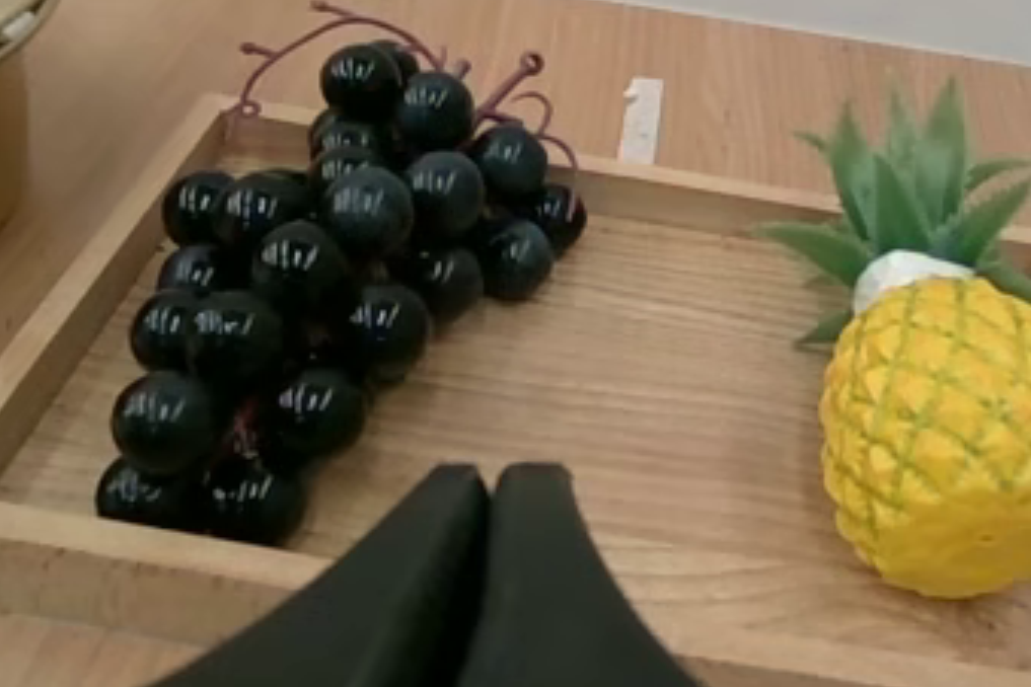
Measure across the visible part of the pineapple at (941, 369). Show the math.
Real span ~ 10.1 cm
Edge pixels: (878, 153), (1005, 585)
Apparent span = sqrt((1005 - 878)**2 + (585 - 153)**2) = 450 px
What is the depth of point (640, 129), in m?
0.412
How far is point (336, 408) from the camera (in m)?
0.240
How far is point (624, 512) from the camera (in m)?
0.267
